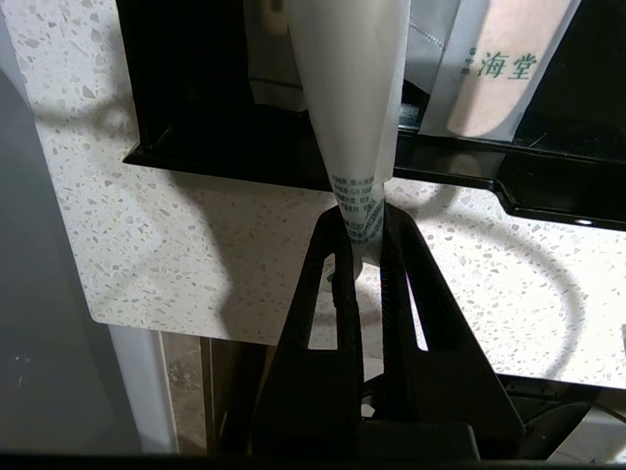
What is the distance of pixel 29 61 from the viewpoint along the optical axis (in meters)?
0.174

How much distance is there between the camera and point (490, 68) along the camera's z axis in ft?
0.462

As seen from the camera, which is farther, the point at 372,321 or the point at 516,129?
the point at 372,321

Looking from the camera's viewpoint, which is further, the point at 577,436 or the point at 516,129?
the point at 577,436

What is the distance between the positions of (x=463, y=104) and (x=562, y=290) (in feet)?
0.442

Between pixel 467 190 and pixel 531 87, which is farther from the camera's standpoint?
pixel 467 190

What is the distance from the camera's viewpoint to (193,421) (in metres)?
0.768

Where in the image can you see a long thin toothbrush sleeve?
(347, 85)

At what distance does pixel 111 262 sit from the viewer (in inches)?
9.39

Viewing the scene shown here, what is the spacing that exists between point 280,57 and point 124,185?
4.14 inches

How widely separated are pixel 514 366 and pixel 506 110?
18.3 centimetres

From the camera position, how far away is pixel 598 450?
43.6 centimetres

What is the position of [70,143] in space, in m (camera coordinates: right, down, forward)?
(-0.109, -0.041, 0.195)

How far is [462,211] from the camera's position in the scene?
201 mm

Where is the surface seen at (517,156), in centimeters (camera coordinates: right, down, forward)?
(8.0, -3.1, 16.3)

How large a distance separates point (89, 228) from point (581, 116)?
234 millimetres

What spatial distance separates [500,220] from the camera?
20.2 centimetres

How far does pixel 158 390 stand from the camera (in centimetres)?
71.2
